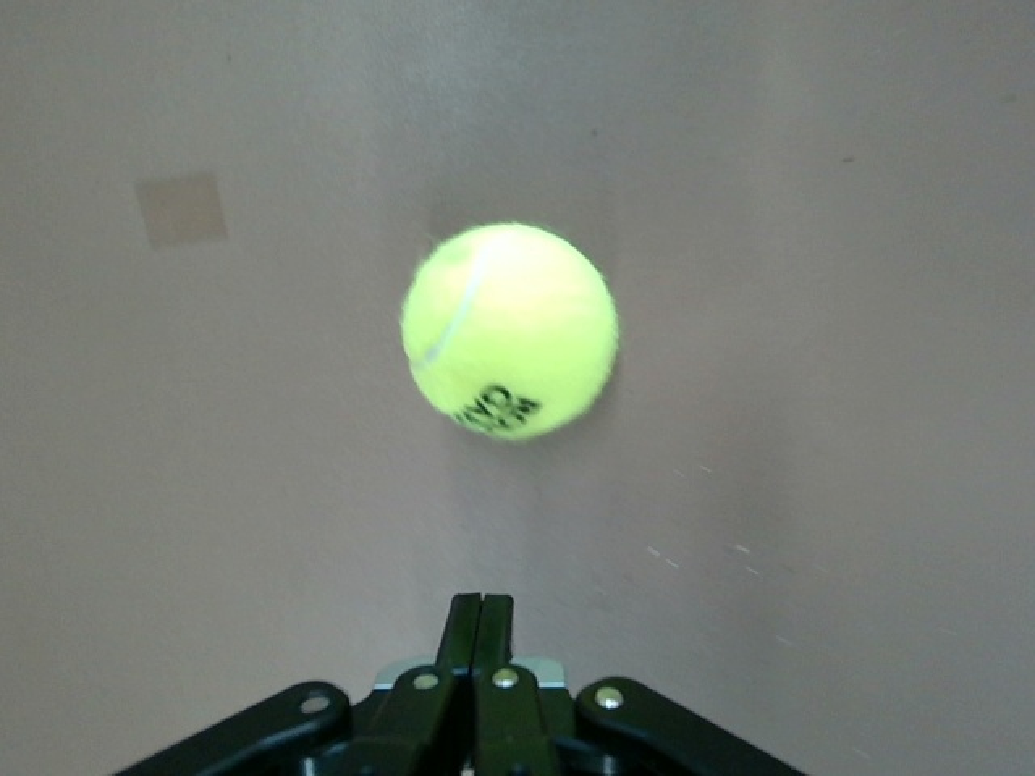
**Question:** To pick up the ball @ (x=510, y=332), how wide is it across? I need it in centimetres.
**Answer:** I'd say 6.5 centimetres.

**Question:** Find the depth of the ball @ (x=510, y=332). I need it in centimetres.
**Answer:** That's 17.3 centimetres.

